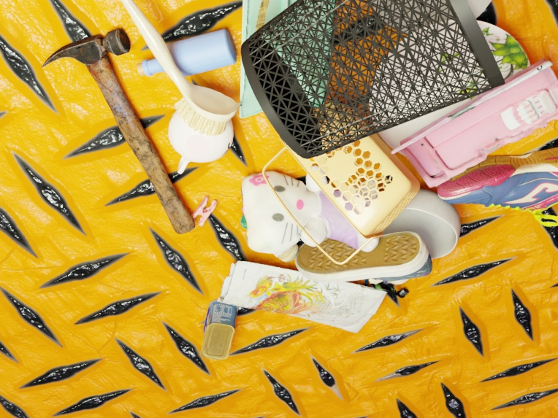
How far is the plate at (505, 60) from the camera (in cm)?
94.9
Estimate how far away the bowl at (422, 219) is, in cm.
105.1
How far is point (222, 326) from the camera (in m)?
1.167
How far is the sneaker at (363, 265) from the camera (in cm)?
106.3
